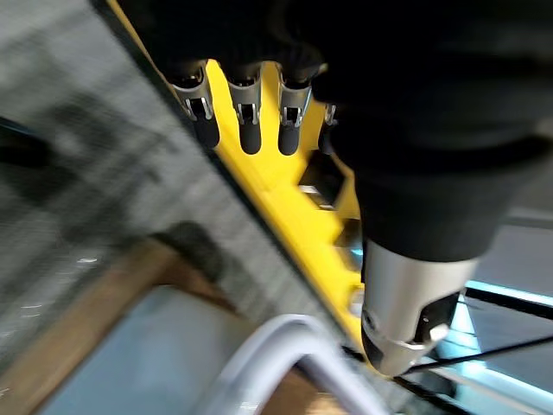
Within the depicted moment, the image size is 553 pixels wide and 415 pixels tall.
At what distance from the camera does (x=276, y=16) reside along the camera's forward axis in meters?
0.06

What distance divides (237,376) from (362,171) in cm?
22.7

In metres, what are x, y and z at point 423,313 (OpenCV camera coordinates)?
(0.050, 0.035, 0.093)

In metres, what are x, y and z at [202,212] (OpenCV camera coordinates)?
(-0.174, -0.004, 0.562)

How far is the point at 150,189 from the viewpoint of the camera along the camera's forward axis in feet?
1.64

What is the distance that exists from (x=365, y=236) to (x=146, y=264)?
49.3 centimetres

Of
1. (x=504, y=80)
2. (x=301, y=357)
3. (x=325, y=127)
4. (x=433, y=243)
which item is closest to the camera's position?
(x=504, y=80)

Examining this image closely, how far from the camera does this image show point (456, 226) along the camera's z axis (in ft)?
0.22

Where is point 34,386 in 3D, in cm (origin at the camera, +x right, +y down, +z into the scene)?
(-39.4, 27.4, 40.8)

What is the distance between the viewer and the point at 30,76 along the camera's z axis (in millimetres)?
389

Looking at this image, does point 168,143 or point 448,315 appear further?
point 168,143

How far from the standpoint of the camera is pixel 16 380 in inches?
15.51

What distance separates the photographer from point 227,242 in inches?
23.88

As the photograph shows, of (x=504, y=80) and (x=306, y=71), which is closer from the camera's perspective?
(x=504, y=80)

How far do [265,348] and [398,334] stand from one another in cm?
15.9

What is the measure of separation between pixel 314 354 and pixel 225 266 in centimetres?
40.0

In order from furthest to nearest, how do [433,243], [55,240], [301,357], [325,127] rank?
[55,240]
[301,357]
[325,127]
[433,243]

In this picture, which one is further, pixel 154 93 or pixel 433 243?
pixel 154 93

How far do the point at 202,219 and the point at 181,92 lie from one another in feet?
1.52

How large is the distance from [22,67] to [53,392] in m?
0.50

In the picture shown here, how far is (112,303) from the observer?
0.47 metres

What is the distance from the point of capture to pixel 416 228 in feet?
0.23

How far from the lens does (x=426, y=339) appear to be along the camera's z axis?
10.3 centimetres
